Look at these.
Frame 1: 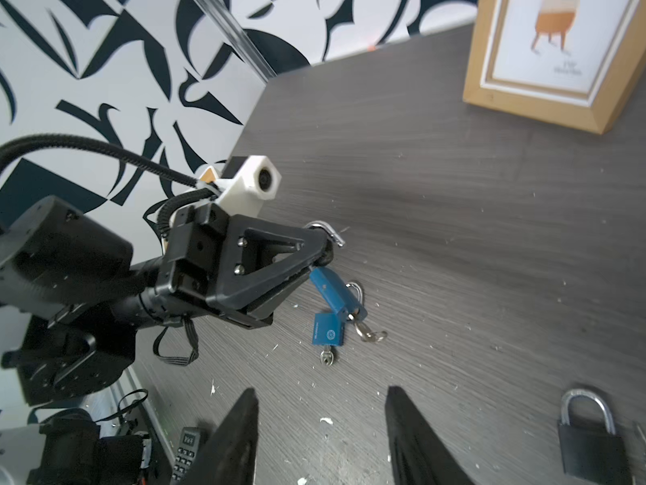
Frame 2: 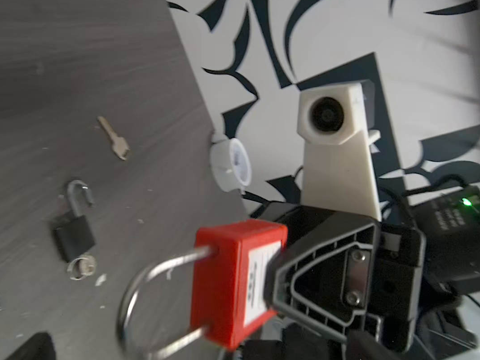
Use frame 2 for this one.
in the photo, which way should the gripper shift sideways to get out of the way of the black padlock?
right
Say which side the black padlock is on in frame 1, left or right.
right
